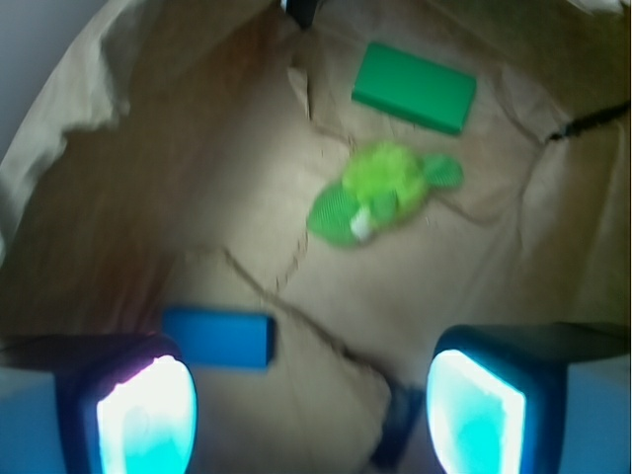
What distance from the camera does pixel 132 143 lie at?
0.528ft

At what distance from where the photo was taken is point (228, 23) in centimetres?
14.3

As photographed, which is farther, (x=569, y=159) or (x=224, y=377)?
(x=224, y=377)

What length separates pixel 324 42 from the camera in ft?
0.648

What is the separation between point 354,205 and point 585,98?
0.398 feet

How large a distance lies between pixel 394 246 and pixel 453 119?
7.9 centimetres

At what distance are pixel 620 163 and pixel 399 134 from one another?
0.364ft

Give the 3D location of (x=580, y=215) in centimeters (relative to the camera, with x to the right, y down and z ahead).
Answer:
(13.0, -1.2, 14.2)

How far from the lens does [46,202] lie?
0.418 ft

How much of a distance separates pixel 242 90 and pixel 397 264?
14.5 cm

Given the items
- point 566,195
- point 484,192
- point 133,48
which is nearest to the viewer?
point 133,48

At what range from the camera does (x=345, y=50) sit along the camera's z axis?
0.196 meters

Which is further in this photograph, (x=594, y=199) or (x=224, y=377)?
(x=224, y=377)

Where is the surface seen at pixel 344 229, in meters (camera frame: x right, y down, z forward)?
(0.023, -0.006, 0.172)

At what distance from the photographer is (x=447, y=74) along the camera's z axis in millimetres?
177

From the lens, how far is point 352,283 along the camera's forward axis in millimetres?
200

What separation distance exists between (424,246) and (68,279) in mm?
193

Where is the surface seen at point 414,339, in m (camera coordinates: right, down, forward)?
(0.068, 0.058, 0.191)

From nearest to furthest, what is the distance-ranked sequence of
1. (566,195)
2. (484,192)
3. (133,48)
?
(133,48), (566,195), (484,192)

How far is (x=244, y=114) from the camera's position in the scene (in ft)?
0.681

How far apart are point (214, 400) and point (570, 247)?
0.216 meters

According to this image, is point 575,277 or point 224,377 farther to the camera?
point 224,377

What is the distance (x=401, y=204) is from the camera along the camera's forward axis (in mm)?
161
